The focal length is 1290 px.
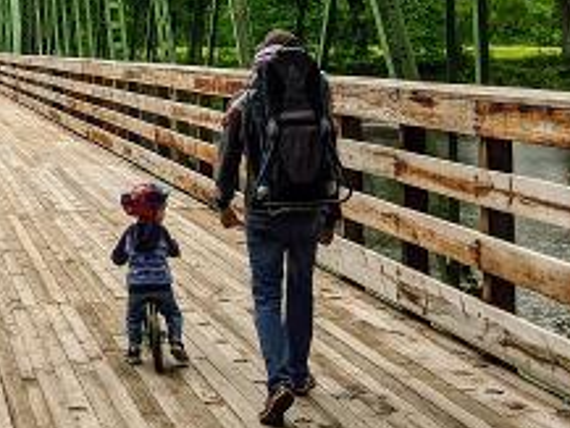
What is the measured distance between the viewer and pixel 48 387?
530cm

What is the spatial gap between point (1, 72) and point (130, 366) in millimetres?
34165

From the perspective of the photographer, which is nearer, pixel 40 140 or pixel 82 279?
pixel 82 279

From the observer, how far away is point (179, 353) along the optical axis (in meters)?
5.78

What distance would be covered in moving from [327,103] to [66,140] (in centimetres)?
1414

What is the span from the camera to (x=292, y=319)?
517 centimetres

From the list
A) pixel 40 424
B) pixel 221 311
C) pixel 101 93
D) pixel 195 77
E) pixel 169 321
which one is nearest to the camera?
pixel 40 424

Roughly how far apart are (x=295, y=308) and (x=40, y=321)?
2.00m

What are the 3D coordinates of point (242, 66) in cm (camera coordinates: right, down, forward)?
(-42, -145, 1287)

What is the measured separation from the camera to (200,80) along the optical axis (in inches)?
451

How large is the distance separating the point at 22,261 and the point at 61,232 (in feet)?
4.57

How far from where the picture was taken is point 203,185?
11.6m

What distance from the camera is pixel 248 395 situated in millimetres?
5355

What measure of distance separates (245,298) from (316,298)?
0.40 meters

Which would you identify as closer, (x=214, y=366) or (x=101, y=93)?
(x=214, y=366)

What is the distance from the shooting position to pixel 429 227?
6881mm

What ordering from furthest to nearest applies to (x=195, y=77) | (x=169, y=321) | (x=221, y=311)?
(x=195, y=77) → (x=221, y=311) → (x=169, y=321)

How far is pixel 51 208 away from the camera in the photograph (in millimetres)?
11408

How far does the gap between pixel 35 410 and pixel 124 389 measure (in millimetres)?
499

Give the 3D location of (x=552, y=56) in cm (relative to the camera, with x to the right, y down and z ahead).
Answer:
(1113, -666, 5723)

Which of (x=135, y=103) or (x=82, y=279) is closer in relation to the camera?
(x=82, y=279)

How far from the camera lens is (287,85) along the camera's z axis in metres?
4.98

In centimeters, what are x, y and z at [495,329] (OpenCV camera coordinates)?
(92, 51, 600)
